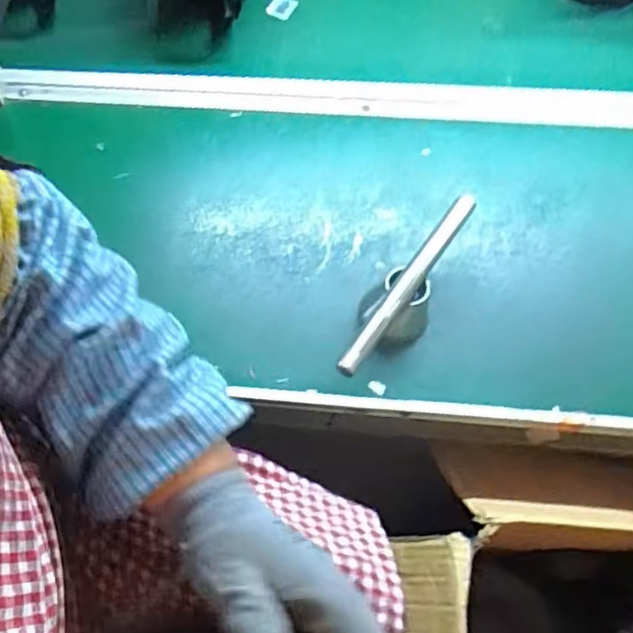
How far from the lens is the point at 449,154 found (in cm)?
73.3

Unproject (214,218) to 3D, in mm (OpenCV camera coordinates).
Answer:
(-108, -99, 658)

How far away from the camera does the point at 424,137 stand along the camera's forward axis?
739mm

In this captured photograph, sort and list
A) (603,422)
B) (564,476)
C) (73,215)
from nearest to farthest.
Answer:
1. (73,215)
2. (603,422)
3. (564,476)

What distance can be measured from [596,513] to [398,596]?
0.869ft

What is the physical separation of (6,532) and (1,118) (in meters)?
0.558

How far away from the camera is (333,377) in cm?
59.7

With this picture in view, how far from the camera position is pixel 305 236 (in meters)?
0.664

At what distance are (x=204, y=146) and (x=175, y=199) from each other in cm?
7.0

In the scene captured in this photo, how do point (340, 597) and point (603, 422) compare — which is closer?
point (340, 597)

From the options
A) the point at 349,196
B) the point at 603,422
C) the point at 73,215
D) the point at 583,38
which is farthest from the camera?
the point at 583,38

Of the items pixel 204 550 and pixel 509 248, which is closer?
pixel 204 550

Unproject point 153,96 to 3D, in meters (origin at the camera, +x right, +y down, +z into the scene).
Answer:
(-0.185, -0.244, 0.716)

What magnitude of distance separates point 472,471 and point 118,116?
56.1 cm

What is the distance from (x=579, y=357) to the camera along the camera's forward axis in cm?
66.9

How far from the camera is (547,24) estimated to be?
0.845 meters

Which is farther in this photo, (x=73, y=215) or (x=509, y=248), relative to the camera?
(x=509, y=248)

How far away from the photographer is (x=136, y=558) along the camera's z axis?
39.2 centimetres

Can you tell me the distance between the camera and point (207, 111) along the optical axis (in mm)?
715

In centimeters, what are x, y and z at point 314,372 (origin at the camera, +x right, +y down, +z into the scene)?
(-0.7, 5.2, 59.6)

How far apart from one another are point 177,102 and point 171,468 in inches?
19.86

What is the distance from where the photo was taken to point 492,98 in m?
0.766

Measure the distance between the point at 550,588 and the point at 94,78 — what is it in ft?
2.348
